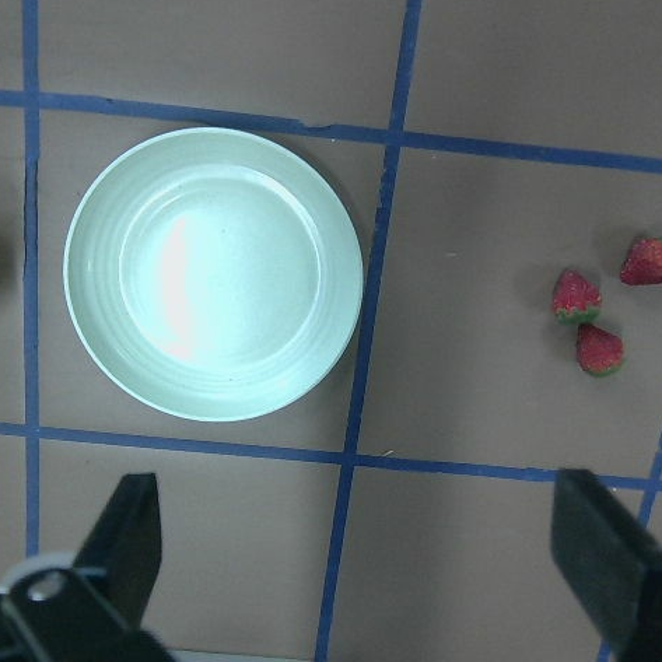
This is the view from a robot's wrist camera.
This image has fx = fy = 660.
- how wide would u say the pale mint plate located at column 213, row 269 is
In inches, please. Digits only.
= 7.7
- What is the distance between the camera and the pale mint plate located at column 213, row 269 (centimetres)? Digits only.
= 44.6
